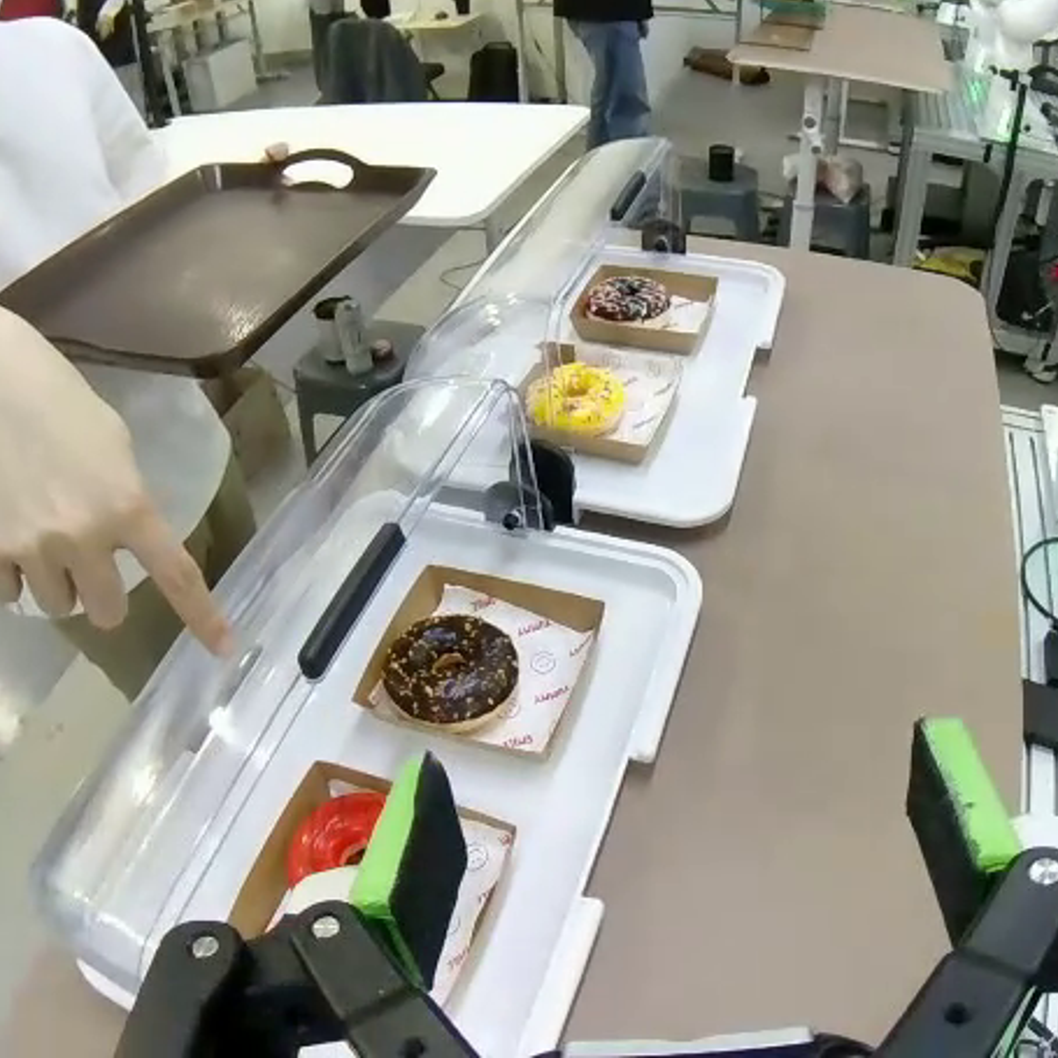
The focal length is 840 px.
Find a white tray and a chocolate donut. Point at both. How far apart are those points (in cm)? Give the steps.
White tray: at (508, 1005), depth ≈ 41.9 cm
Chocolate donut: at (452, 668), depth ≈ 56.0 cm
Difference in the image plane ≈ 18.0 cm
Depth difference = 56.0 - 41.9 = 14.1 cm
Total distance = √(difference in the image plane² + depth difference²) = √(18.0² + 14.1²) = 22.9 cm
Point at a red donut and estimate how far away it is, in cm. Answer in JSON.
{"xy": [333, 838], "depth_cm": 46.0}
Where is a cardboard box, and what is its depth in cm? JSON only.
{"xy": [680, 326], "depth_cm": 89.0}
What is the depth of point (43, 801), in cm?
138.8
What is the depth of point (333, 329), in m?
1.654
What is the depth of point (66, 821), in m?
0.328
